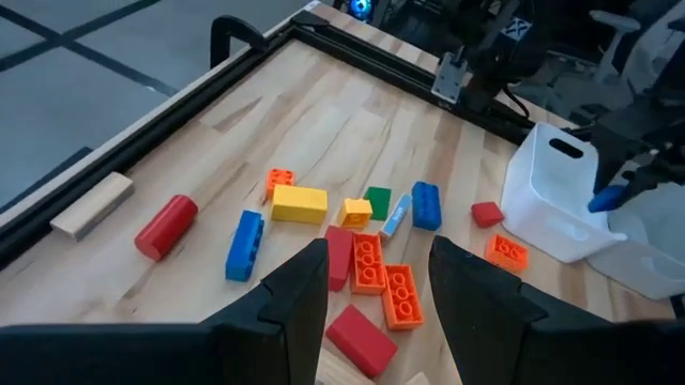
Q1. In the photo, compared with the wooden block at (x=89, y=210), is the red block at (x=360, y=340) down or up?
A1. down

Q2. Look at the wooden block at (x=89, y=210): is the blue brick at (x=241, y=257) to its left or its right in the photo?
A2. right

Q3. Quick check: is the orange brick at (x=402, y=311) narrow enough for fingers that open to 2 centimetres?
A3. no

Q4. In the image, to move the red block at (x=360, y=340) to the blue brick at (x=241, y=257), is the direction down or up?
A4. up

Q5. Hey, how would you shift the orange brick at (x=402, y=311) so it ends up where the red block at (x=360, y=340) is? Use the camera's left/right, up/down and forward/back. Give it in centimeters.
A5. 4.5 centimetres to the left, 1.4 centimetres down, 3.7 centimetres back

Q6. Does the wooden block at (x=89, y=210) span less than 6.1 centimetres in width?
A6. yes

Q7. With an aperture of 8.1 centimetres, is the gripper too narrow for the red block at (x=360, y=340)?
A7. no

